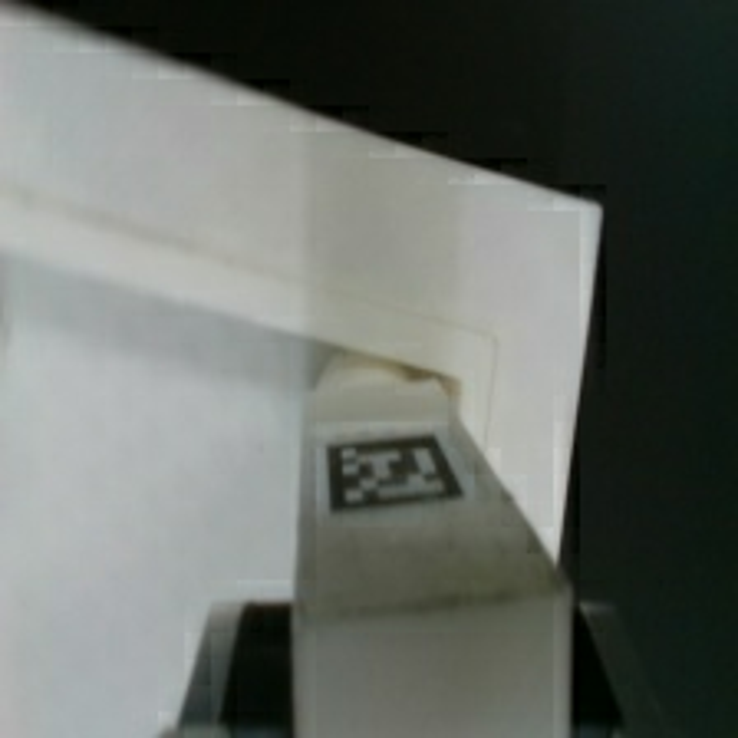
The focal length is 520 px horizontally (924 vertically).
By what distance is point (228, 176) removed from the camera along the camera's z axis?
111 mm

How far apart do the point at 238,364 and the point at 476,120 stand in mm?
74

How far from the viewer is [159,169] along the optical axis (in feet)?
0.361

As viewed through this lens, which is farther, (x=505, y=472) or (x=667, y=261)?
(x=667, y=261)

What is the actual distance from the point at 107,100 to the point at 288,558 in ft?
0.262

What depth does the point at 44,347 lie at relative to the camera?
5.42 inches

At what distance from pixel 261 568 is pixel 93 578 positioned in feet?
0.152

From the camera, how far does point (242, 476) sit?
0.144 meters

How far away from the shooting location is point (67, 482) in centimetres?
14.2

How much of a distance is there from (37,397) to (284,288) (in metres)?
0.076

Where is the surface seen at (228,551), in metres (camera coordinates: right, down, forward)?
(-0.041, 0.030, 0.147)

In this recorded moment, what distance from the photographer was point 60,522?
144 millimetres

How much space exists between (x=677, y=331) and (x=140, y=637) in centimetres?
16.1

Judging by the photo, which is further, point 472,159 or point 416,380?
point 472,159

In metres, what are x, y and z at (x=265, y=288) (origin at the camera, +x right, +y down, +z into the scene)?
(-0.024, -0.009, 0.114)

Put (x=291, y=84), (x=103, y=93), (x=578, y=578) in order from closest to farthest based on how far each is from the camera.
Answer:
1. (x=103, y=93)
2. (x=291, y=84)
3. (x=578, y=578)

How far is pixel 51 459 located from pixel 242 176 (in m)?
0.076

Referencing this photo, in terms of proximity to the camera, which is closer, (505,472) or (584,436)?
(505,472)

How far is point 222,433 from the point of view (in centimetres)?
14.3

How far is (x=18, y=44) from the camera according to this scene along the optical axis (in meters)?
0.106

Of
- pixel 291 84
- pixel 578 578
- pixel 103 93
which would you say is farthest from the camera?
pixel 578 578

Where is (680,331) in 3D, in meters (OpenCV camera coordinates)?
(0.087, -0.005, 0.149)

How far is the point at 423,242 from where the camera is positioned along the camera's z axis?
0.115m
